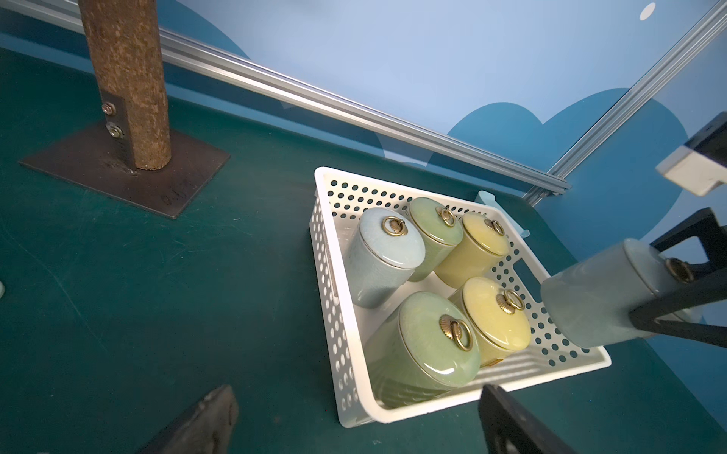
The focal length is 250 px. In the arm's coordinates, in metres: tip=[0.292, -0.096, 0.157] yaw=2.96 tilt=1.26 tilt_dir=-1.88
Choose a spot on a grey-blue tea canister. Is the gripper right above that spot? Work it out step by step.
Grey-blue tea canister: pixel (590, 302)
Spot straight below the gripper: (285, 448)
Error right in the image ≈ 0.241 m
Error up in the image ≈ 0.100 m
Image right, in the arm's axes = (cos(yaw), sin(yaw)) = (cos(2.96), sin(2.96)) = (-0.984, 0.181)
Image up, in the arm's axes = (-sin(yaw), cos(yaw)) = (-0.181, -0.984)
Move = error right * image right + error up * image up = 0.241 * (-0.984, 0.181) + 0.100 * (-0.181, -0.984) = (-0.255, -0.055) m
New position = tip + move = (0.292, -0.096) + (-0.255, -0.055) = (0.037, -0.151) m
Distance to move = sqrt((-0.255)^2 + (-0.055)^2) = 0.261 m
Lined up (within 0.02 m)? 0.261 >= 0.02, so no
